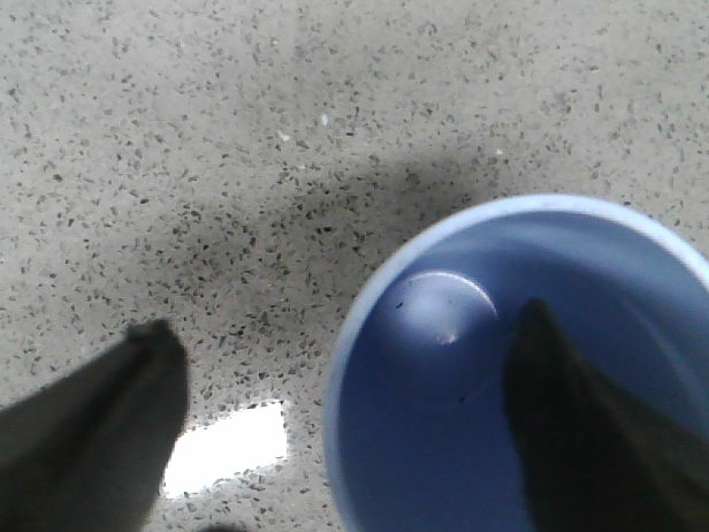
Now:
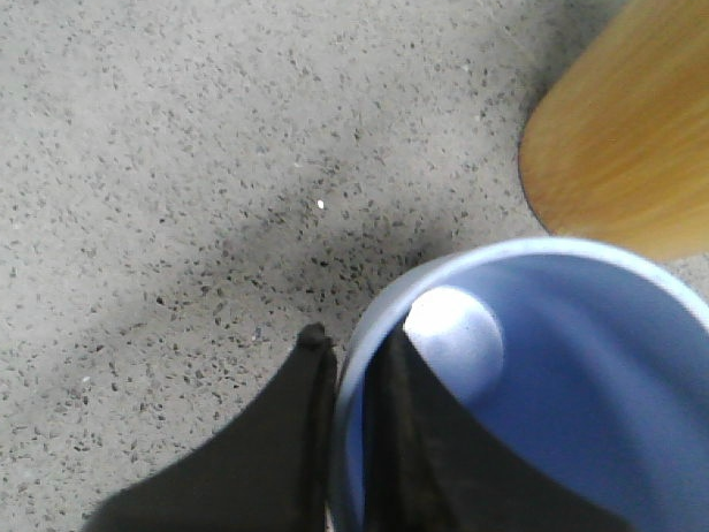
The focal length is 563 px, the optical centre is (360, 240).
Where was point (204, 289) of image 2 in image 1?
[700, 55]
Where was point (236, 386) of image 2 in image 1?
[700, 153]
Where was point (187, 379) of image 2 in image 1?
[661, 128]
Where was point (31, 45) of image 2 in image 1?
out of view
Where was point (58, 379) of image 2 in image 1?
[551, 81]
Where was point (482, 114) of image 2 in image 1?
out of view
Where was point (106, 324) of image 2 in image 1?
[606, 50]
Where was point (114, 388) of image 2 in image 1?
[597, 109]
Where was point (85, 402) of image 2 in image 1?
[569, 111]
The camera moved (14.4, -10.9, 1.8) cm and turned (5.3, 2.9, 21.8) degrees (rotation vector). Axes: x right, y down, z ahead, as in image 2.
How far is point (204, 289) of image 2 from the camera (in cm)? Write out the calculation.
Match in image 1: (700, 55)
Lens distortion: small
Without the rotation = (700, 55) rotated by (-5.3, -2.9, -21.8) degrees = (575, 14)
Parallax in x = 575 - 204 = 371 px
Pixels from centre = 575 - 360 = 215 px
Depth = (focal length · move right - pixels from centre · move ahead) / parallax = (563 · 14.4 - 215 · 1.8) / 371 = (8107.2 - 387) / 371 = 7720.2 / 371 = 20.8 cm
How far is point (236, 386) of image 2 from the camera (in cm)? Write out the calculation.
Match in image 1: (700, 153)
Lens distortion: small
Without the rotation = (700, 153) rotated by (-5.3, -2.9, -21.8) degrees = (613, 97)
Parallax in x = 613 - 236 = 377 px
Pixels from centre = 613 - 360 = 253 px
Depth = (focal length · move right - pixels from centre · move ahead) / parallax = (563 · 14.4 - 253 · 1.8) / 377 = (8107.2 - 455.4) / 377 = 7651.8 / 377 = 20.3 cm
